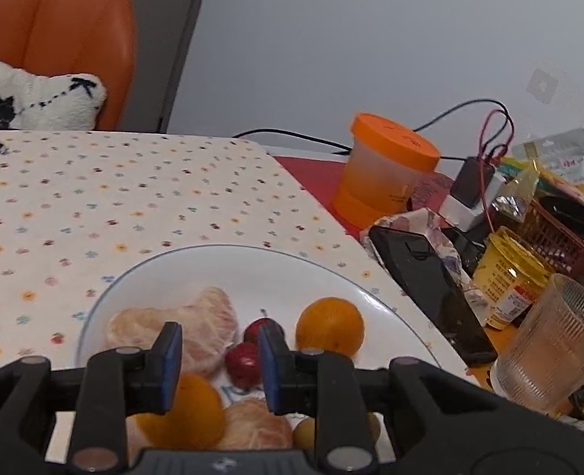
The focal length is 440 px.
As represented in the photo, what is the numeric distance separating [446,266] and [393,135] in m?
0.14

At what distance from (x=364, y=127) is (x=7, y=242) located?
34.5cm

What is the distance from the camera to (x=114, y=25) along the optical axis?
26.68 inches

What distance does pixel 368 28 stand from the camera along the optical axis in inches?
38.89

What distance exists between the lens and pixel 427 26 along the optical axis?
865 millimetres

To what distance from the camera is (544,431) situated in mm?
63

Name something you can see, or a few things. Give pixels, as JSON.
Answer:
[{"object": "stem", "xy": [264, 314]}]

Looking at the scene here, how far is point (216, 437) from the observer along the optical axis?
175 millimetres

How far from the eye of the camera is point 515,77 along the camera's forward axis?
0.73 m

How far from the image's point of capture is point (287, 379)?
0.10 meters

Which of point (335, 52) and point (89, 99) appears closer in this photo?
point (89, 99)

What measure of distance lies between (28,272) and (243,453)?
0.24m

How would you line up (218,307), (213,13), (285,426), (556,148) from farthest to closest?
(213,13), (556,148), (218,307), (285,426)

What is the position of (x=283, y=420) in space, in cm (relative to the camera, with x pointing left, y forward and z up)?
(0.2, 19.7, -8.8)

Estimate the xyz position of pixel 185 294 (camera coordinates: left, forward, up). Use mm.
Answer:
(61, 244, -33)

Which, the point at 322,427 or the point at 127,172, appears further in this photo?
the point at 127,172

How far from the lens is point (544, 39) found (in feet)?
2.19

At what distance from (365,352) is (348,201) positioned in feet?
0.75
